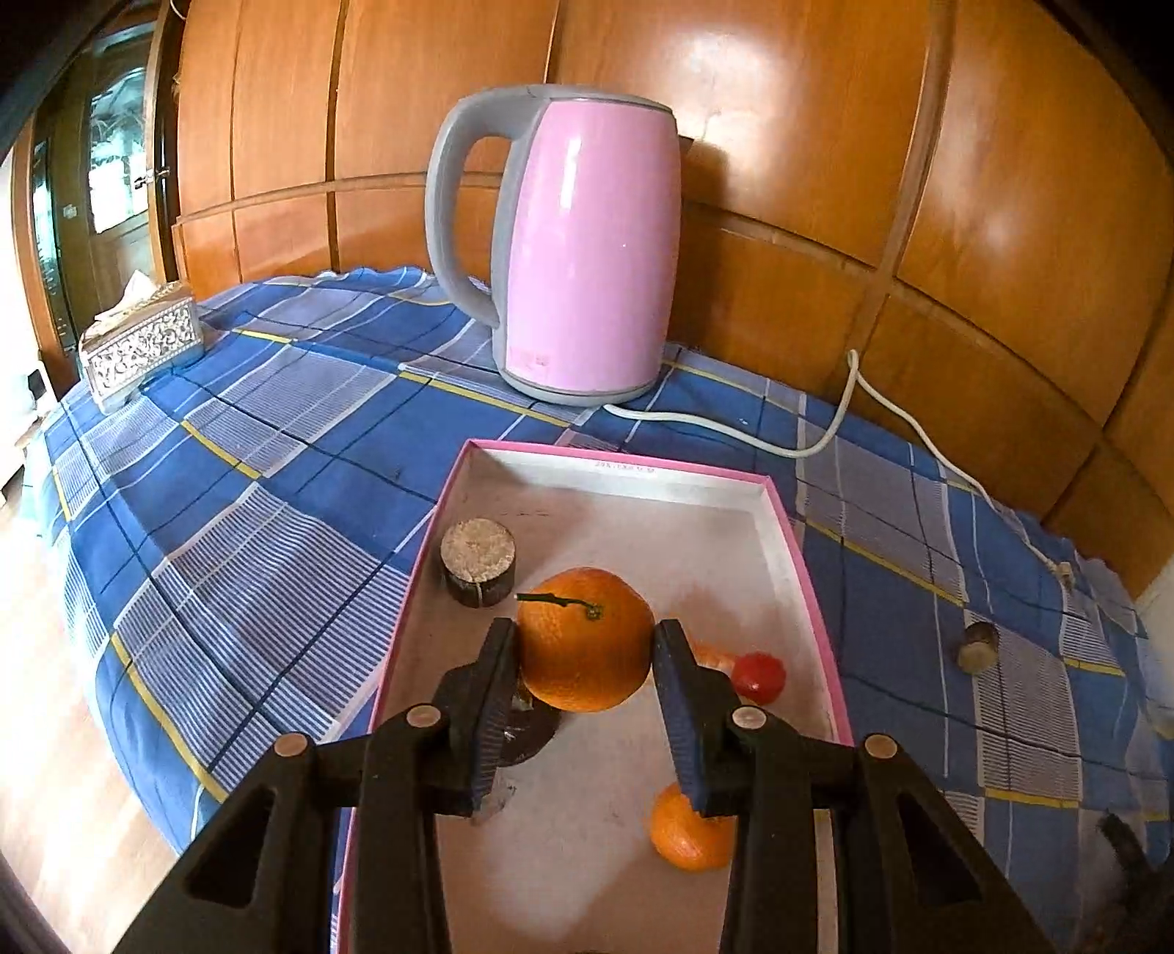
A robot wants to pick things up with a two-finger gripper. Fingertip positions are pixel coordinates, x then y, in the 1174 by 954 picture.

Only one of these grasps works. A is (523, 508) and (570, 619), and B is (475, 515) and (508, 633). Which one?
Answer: B

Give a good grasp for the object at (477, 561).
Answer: [[485, 644], [487, 511]]

